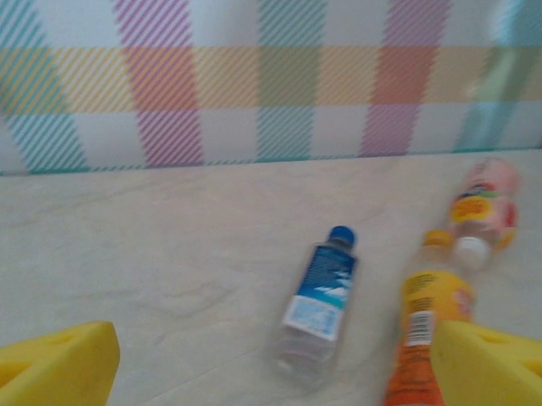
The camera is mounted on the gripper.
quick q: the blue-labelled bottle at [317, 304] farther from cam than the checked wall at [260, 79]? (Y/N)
N.
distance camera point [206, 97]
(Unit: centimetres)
51 cm.
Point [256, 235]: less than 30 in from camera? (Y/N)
Y.
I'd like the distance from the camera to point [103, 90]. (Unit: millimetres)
481 mm.
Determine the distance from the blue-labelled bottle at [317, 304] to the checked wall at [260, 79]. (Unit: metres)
0.34 m.
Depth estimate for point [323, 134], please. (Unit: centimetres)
57 cm.
